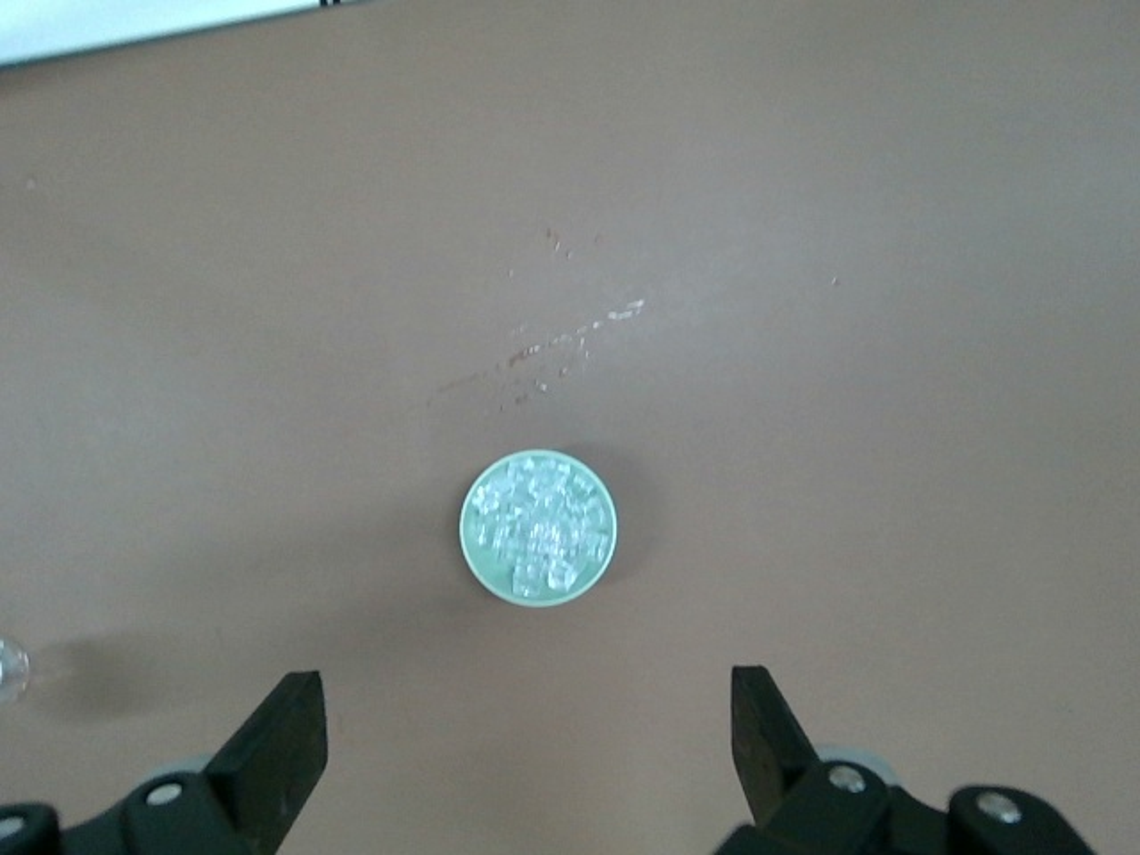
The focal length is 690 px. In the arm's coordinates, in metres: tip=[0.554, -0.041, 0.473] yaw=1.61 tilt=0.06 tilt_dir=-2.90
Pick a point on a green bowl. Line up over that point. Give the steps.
Green bowl: at (540, 515)
Spot straight below the gripper: (563, 471)
Offset right in the picture ≈ -0.022 m
Offset up in the picture ≈ -0.040 m
Picture right, in the arm's axes = (cos(yaw), sin(yaw)) = (cos(1.61), sin(1.61)) = (-0.039, 0.999)
Picture up, in the arm's axes = (-sin(yaw), cos(yaw)) = (-0.999, -0.039)
Move = offset right × picture right + offset up × picture up = -0.022 × (-0.039, 0.999) + (-0.040) × (-0.999, -0.039) = (0.041, -0.020) m
Goal = tip + move = (0.554, -0.041) + (0.041, -0.020) = (0.595, -0.061) m
Distance to move = √(0.041² + (-0.020)²) = 0.046 m
Lined up to begin with (within 0.02 m)? 0.046 ≥ 0.02, so no
